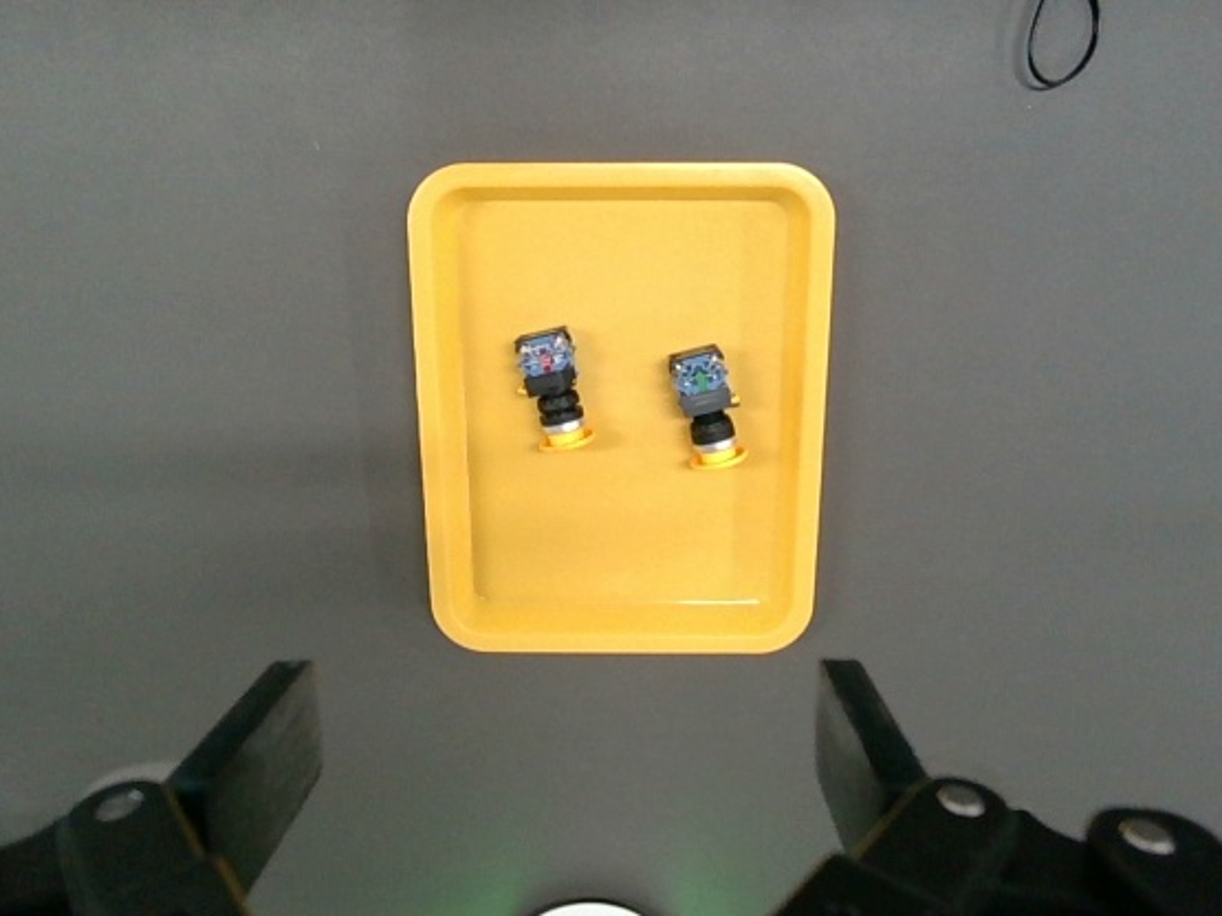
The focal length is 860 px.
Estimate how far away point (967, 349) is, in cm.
56.6
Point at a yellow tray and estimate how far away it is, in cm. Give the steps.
Pixel: (608, 547)
Edge pixels: (623, 164), (623, 650)
Size in pixels = 650 - 164 = 486 px
True size ≈ 33.1 cm
Distance from the camera = focal length · true size / size in pixels = 860 · 33.1 / 486 = 58.6 cm
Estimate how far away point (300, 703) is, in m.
0.146
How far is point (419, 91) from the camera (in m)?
0.537
